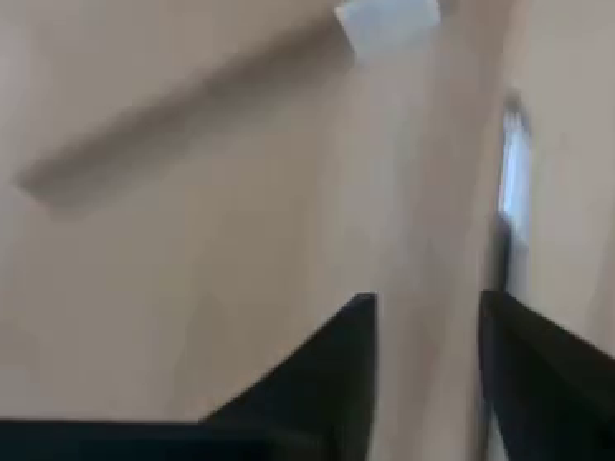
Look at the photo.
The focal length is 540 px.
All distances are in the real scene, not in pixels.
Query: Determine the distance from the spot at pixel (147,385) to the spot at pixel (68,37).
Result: approx. 118mm
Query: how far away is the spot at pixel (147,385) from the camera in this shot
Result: approx. 175mm
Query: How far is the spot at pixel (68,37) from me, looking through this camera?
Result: approx. 187mm
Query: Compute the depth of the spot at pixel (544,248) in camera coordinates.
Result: approx. 163mm
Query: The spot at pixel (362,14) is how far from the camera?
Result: approx. 176mm
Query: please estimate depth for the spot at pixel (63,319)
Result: approx. 180mm
